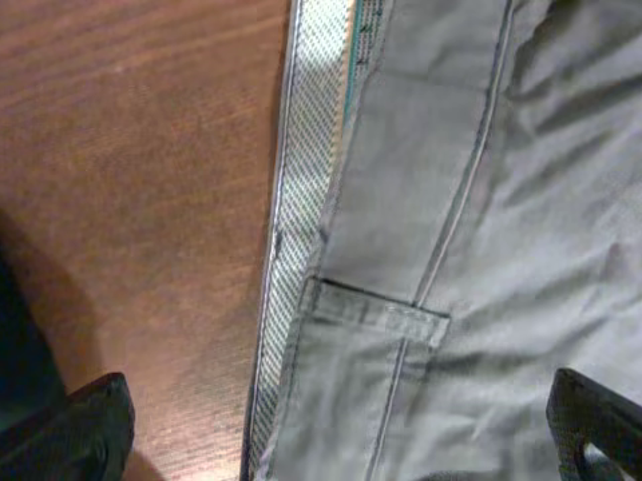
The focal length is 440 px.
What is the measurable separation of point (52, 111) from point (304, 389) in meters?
0.132

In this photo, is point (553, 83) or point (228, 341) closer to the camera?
point (553, 83)

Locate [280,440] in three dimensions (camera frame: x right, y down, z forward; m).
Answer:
(-0.014, 0.069, 0.150)

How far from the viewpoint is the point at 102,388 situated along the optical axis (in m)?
0.087

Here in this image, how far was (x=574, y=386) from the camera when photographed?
8.3cm

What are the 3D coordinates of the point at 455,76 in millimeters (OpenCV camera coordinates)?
(43, -52, 135)

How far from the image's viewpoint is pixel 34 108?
15.9 centimetres

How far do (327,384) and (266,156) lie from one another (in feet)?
0.262

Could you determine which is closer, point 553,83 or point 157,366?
point 553,83

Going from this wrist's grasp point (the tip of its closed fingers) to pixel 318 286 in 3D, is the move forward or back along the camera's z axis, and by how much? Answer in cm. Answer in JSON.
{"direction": "forward", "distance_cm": 4.6}

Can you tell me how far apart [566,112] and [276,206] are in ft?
0.319

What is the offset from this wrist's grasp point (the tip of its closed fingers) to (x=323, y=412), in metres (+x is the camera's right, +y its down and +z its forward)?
(-0.003, 0.024, 0.051)

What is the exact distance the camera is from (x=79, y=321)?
0.166 meters

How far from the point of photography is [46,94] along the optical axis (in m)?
0.157

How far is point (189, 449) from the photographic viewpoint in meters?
0.166

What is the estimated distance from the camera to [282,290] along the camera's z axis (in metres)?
0.149

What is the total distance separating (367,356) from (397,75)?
0.301 feet

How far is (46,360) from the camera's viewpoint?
0.159 meters

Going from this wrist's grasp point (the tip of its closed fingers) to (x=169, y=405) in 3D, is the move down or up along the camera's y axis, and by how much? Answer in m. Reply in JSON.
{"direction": "down", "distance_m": 0.028}

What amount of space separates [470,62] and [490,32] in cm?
1.0

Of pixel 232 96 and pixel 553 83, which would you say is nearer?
pixel 553 83

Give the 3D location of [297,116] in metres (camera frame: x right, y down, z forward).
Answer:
(-0.008, -0.041, 0.145)

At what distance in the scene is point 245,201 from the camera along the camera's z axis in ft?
0.505

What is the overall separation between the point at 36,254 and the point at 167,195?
55 millimetres

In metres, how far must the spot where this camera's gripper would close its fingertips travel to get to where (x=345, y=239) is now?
0.056
